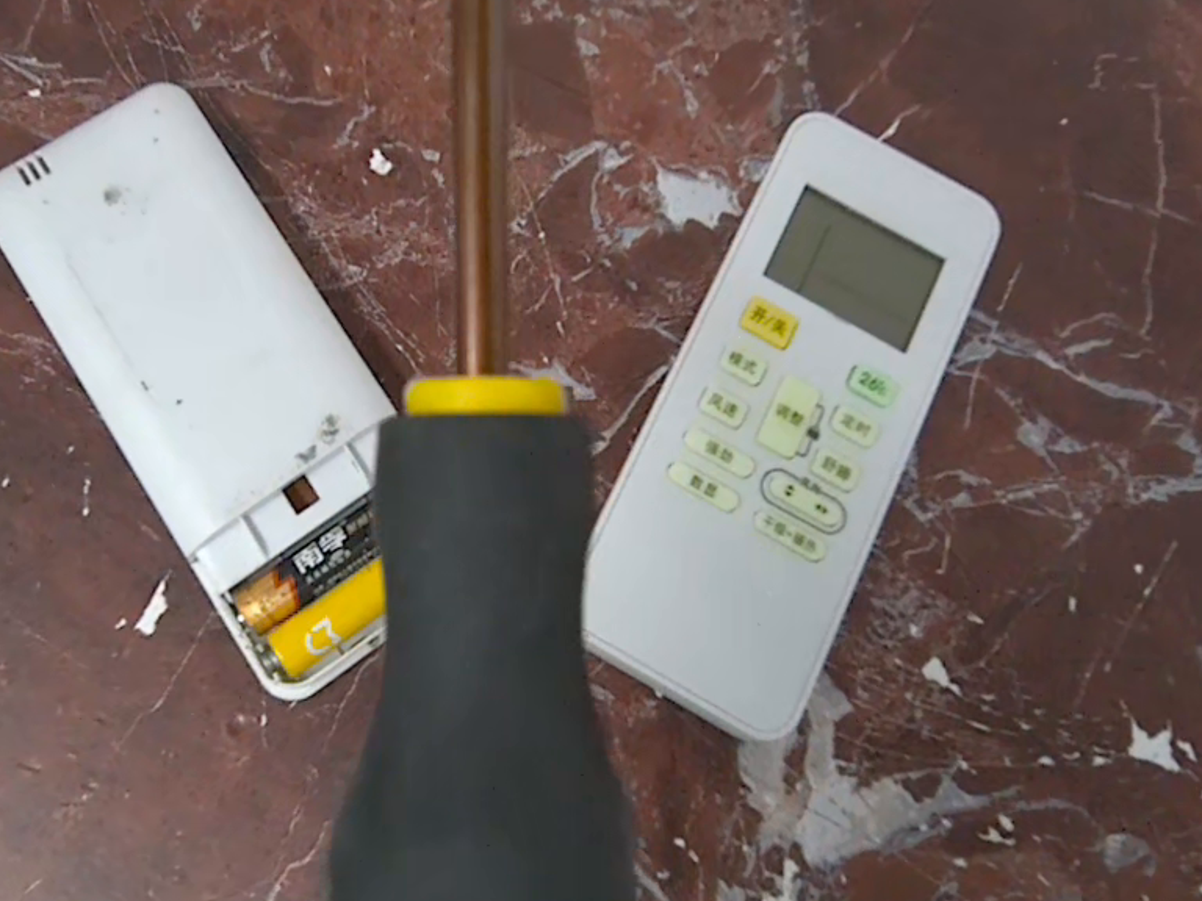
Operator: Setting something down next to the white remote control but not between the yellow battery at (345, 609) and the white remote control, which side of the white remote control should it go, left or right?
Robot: Right
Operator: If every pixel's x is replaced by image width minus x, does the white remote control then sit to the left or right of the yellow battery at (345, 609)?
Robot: Left
